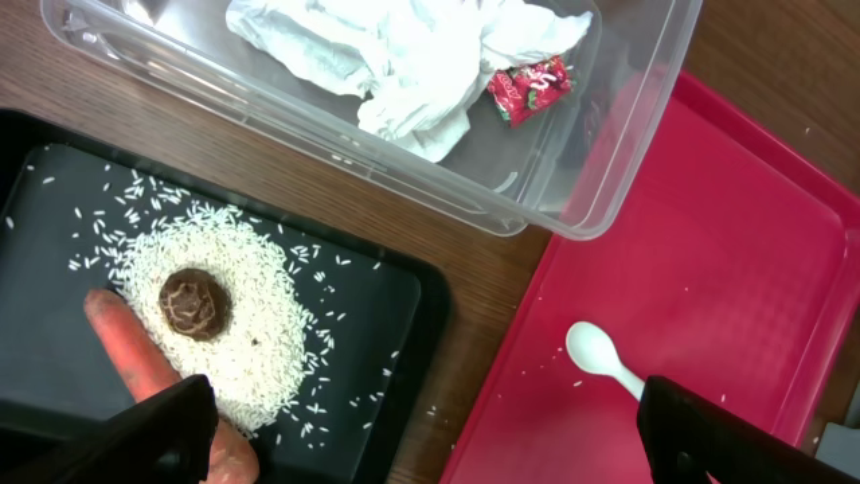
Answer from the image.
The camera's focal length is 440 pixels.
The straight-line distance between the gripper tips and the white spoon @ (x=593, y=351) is twenty-eight centimetres.
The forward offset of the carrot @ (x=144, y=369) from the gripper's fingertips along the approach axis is twelve centimetres.
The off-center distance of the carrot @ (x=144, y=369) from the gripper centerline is sixteen centimetres to the left.
